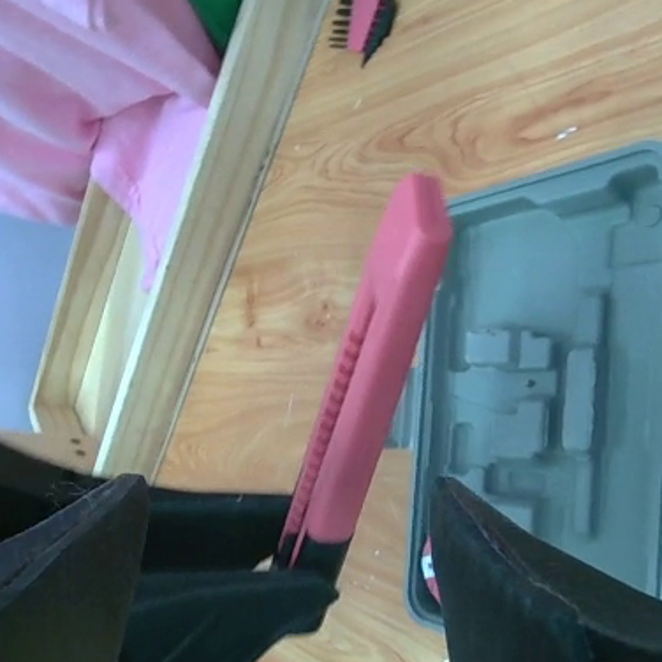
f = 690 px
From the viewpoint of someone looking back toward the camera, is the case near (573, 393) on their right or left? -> Left
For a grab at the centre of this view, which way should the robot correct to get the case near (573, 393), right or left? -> Right
